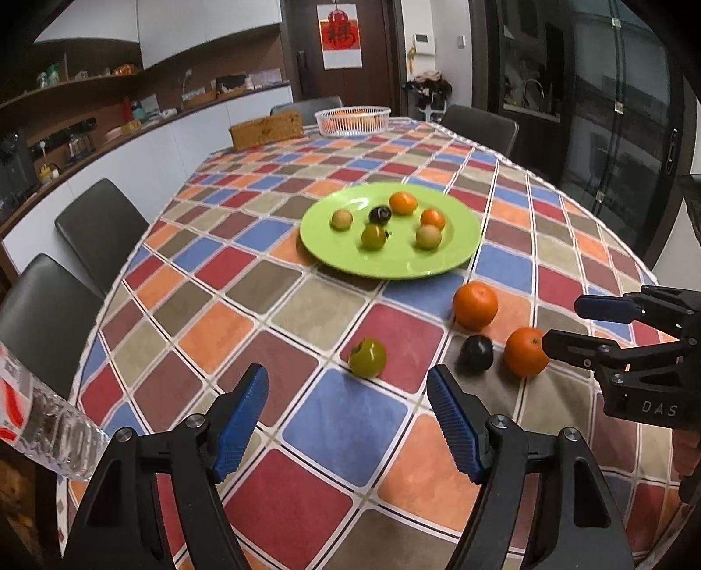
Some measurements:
Explaining to a person looking back at the camera: is the dark purple fruit at (x=476, y=359) on their left or right relative to the green tomato at (x=368, y=357)? Format: JSON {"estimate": "left"}
Which direction, right or left as seen in the image, should the dark purple fruit at (x=476, y=359) be nudged to get it farther from the green tomato at (x=368, y=357)? Format: JSON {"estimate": "right"}
If you covered the half of the photo that does show the orange at (x=476, y=301), which half would stay visible, left or right? Format: JSON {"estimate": "left"}
